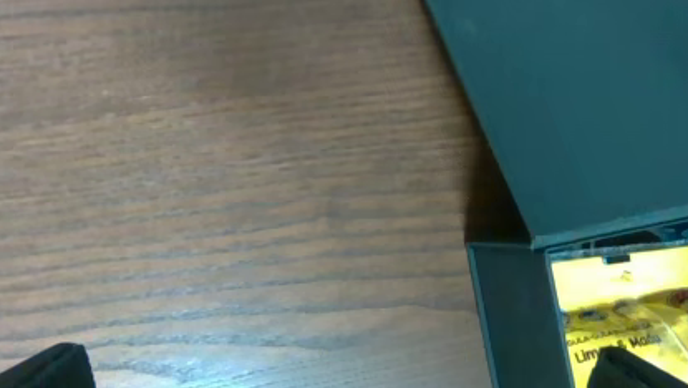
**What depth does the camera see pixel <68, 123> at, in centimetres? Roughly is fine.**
roughly 28 centimetres

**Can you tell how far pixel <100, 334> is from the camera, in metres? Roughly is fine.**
roughly 0.27 metres

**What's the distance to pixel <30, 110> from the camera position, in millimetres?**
roughly 273 millimetres

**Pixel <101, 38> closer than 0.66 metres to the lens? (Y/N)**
Y

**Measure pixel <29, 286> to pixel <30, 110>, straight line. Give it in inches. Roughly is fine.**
roughly 4 inches

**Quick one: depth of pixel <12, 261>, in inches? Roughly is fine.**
roughly 11 inches

